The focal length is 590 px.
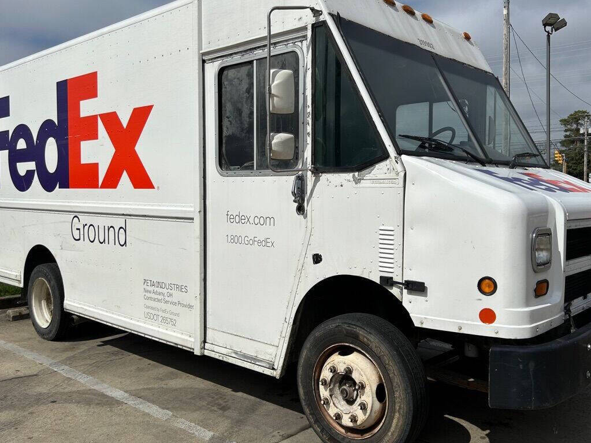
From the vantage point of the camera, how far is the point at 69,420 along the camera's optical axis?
443cm

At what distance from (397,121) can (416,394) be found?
65.2 inches

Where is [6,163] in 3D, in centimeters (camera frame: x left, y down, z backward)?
(342, -69, -710)

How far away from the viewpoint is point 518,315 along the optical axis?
3.00 meters

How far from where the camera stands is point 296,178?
386 cm

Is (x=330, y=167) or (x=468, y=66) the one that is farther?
(x=468, y=66)

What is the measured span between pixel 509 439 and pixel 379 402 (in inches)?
44.5

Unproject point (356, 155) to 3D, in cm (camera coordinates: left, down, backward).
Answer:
(-38, -41, -361)

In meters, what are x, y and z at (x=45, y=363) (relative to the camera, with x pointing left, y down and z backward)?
(2.46, 1.40, -5.89)

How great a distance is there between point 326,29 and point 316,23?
0.08 meters

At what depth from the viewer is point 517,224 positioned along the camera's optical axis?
297 centimetres

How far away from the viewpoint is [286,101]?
12.1 ft

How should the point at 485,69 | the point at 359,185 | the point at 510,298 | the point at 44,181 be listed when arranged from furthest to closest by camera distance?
the point at 44,181 > the point at 485,69 > the point at 359,185 > the point at 510,298

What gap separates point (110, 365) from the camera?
19.0ft

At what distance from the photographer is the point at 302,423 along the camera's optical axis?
4.27 meters

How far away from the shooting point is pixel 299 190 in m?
3.84

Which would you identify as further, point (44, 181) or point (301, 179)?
point (44, 181)

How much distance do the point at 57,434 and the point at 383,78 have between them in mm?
3320

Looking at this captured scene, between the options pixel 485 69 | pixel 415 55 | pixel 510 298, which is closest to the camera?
pixel 510 298

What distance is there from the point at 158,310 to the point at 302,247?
1.74 m

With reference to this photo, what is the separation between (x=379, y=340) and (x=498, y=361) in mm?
673

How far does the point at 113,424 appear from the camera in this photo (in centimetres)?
432

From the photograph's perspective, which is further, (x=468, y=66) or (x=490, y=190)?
(x=468, y=66)
